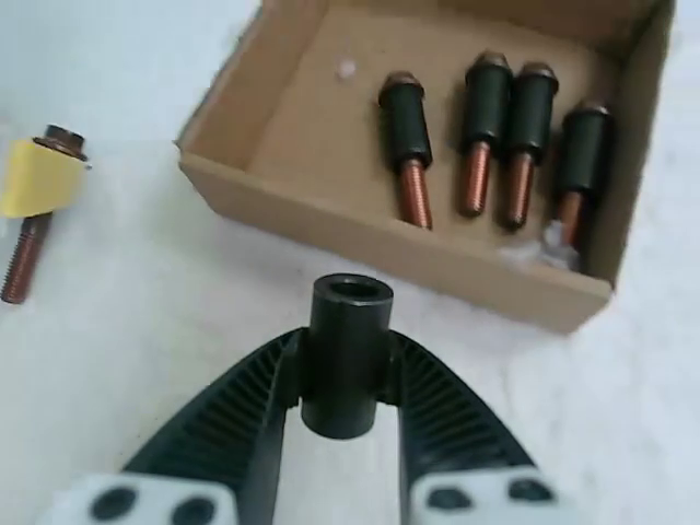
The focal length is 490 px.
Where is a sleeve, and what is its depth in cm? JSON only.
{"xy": [350, 312], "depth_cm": 10.9}
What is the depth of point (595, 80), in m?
0.217
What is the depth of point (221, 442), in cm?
8.7
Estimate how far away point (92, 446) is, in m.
0.185
